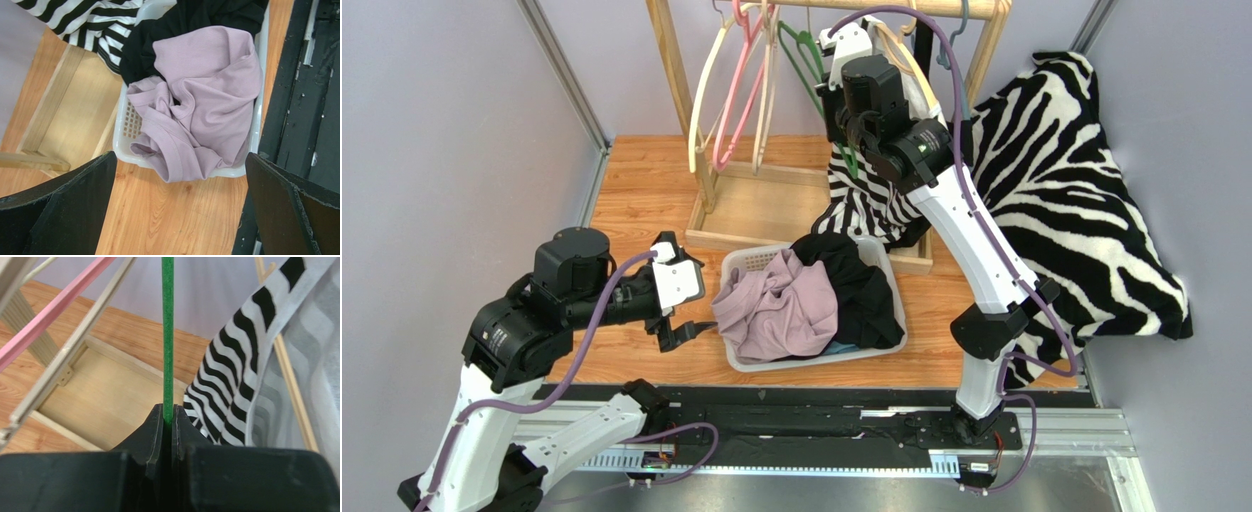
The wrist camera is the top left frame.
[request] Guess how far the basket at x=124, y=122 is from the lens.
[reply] Roughly 0.457 metres from the viewpoint.
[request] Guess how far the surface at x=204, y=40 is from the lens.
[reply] Roughly 0.348 metres from the viewpoint.
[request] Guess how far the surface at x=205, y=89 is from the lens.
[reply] Roughly 0.346 metres from the viewpoint.
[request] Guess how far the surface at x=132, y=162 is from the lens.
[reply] Roughly 0.423 metres from the viewpoint.
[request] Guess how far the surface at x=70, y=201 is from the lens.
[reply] Roughly 0.090 metres from the viewpoint.
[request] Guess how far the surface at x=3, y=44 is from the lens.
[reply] Roughly 0.651 metres from the viewpoint.
